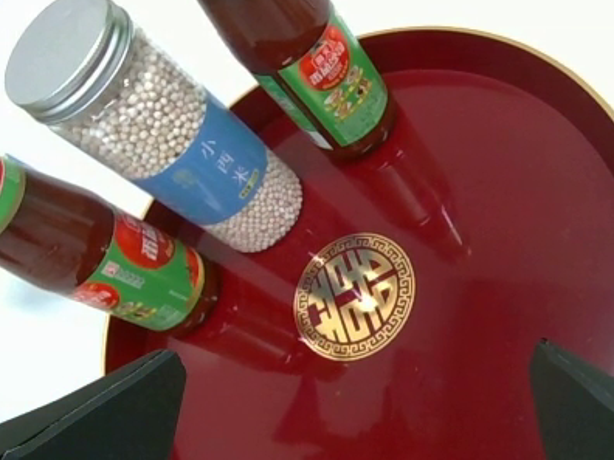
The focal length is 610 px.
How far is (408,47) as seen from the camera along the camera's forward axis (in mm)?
347

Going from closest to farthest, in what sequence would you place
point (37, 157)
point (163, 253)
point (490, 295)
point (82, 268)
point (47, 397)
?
point (490, 295)
point (82, 268)
point (163, 253)
point (47, 397)
point (37, 157)

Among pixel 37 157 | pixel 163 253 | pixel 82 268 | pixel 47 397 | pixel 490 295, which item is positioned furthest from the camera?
pixel 37 157

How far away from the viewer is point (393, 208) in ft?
1.070

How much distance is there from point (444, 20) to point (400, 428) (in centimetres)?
24.0

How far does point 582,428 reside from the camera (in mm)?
104

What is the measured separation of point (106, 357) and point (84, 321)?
0.236ft

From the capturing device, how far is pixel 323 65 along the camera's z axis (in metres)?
0.294

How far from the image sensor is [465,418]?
0.851 ft

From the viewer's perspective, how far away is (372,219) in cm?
33.0

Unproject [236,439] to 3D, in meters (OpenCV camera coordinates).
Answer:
(-0.037, 0.110, 0.317)

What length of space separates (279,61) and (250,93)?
0.342ft

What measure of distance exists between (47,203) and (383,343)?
166 millimetres

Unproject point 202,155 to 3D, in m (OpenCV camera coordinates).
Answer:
(-0.048, -0.034, 0.294)

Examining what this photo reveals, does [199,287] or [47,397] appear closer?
[199,287]

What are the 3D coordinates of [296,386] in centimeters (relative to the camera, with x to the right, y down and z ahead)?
(-0.5, 8.1, 31.2)

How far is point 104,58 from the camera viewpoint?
0.250m

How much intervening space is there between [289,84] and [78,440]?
0.224 meters

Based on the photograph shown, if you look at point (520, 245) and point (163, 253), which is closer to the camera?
point (520, 245)

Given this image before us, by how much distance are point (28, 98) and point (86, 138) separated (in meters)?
0.026

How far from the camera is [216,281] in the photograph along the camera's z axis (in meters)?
0.364

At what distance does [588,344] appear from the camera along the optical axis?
0.244 m

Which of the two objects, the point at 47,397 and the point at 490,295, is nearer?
the point at 490,295
